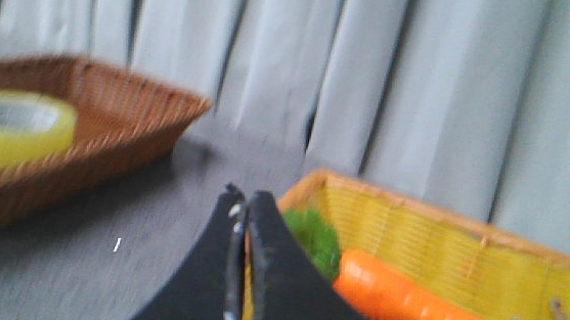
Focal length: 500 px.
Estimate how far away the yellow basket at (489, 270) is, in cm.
38.4
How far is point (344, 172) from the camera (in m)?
0.677
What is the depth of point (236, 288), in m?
0.076
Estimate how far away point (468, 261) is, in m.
0.419
